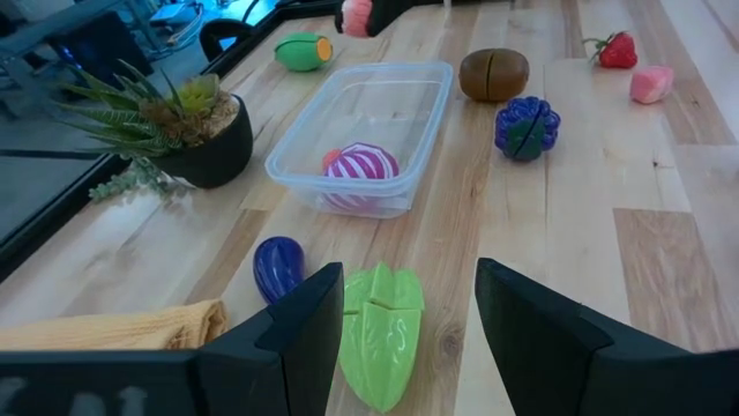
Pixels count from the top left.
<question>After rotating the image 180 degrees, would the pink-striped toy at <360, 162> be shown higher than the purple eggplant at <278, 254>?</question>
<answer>no</answer>
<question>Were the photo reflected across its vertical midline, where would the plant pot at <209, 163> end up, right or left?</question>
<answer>right</answer>
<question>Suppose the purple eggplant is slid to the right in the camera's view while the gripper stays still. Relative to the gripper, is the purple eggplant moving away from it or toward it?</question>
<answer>toward it</answer>
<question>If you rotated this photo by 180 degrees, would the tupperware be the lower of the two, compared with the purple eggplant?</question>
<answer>yes</answer>
